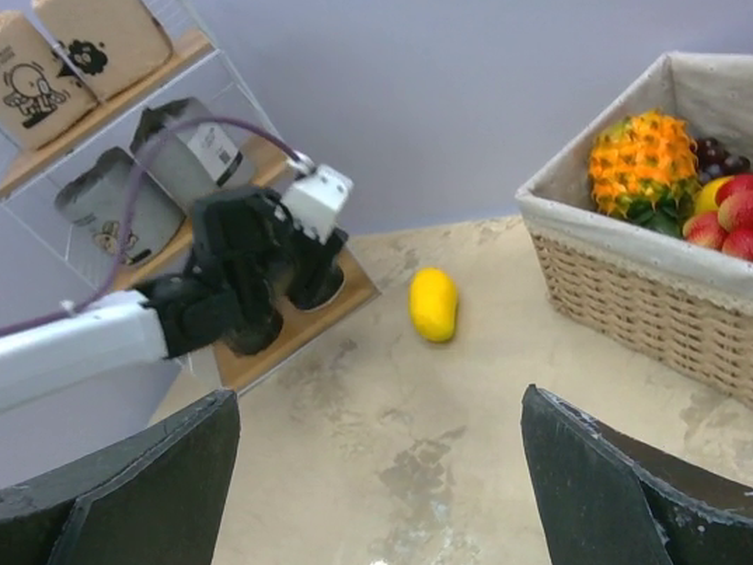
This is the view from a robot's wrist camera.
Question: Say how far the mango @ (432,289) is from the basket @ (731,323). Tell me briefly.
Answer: Measured in 3D, the distance from the mango @ (432,289) to the basket @ (731,323) is 36.0 centimetres.

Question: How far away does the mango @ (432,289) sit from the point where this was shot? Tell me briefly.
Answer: The mango @ (432,289) sits 72.7 centimetres from the camera.

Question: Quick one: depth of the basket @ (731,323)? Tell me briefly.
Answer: The basket @ (731,323) has a depth from the camera of 44.4 centimetres.

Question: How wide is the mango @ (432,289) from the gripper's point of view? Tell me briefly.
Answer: A gripper closing on the mango @ (432,289) needs an opening of about 6.4 centimetres.

